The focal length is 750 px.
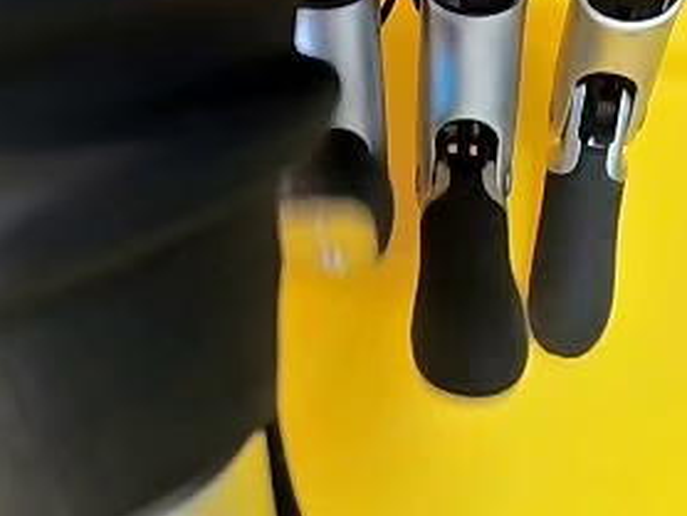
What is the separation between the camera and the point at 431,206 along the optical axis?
0.410 ft

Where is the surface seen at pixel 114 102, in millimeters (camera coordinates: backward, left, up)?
(-50, 15, 10)

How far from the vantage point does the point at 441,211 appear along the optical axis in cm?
12.4

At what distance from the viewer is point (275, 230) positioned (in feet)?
0.218

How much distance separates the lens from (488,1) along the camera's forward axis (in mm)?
111

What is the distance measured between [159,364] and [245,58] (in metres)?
0.024

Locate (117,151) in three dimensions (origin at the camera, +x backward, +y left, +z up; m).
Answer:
(-0.050, 0.015, 0.007)

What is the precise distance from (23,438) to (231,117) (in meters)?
0.028

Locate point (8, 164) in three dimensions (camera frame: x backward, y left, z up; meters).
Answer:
(-0.048, 0.021, 0.006)

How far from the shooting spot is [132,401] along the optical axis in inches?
2.36

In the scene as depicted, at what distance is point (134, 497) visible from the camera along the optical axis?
6.3 centimetres

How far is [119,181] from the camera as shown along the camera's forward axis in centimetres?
5.0

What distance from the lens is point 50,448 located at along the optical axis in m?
0.059

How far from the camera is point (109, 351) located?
0.057 metres
